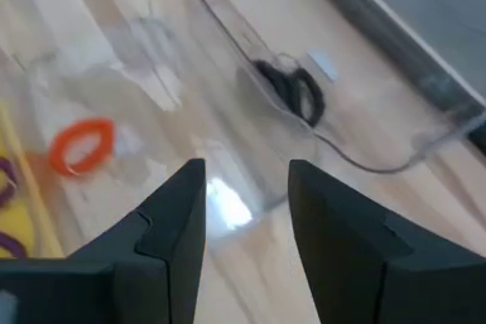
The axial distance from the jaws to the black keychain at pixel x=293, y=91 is 0.246 m.
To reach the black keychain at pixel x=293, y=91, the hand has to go right.
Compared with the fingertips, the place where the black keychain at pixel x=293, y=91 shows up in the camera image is higher.
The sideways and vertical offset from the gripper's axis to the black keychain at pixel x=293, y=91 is 0.063 m to the right and 0.061 m down.
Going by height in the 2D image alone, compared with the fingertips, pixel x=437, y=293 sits lower.
